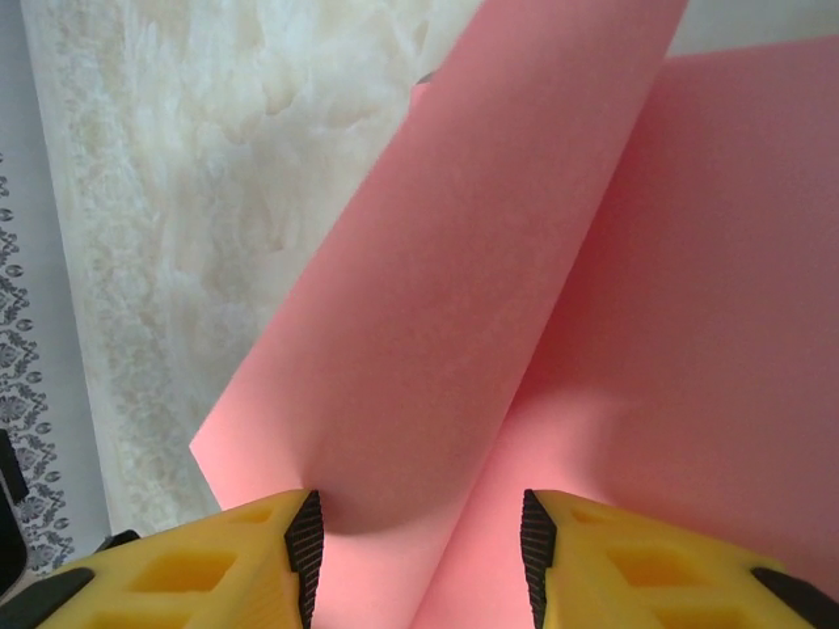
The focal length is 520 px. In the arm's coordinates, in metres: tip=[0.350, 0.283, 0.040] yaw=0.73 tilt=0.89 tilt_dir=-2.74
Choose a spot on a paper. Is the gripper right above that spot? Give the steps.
Paper: pixel (551, 290)
Spot straight below the gripper: (431, 511)
Gap right in the picture ≈ 0.012 m
Gap up in the picture ≈ 0.040 m
Picture right, in the arm's axes = (cos(yaw), sin(yaw)) = (cos(0.73), sin(0.73)) = (0.745, 0.667)
Picture up, in the arm's axes = (-sin(yaw), cos(yaw)) = (-0.667, 0.745)
Move = gap right × picture right + gap up × picture up = 0.012 × (0.745, 0.667) + 0.040 × (-0.667, 0.745) = (-0.018, 0.038) m
Target = tip + move = (0.350, 0.283) + (-0.018, 0.038) = (0.332, 0.321) m
Distance to move = √((-0.018)² + 0.038²) = 0.042 m
Lined up (within 0.02 m)? 0.042 ≥ 0.02, so no
